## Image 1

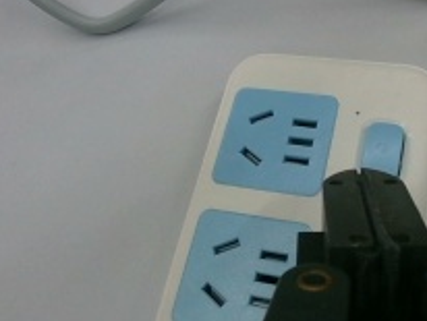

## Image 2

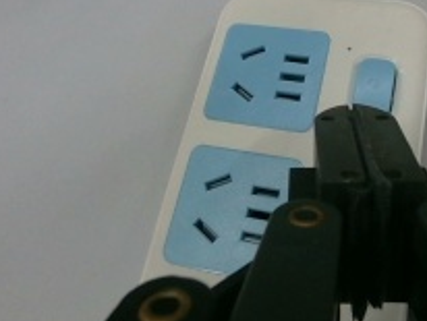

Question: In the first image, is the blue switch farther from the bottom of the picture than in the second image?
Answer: No.

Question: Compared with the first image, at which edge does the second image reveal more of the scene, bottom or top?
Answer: Bottom.

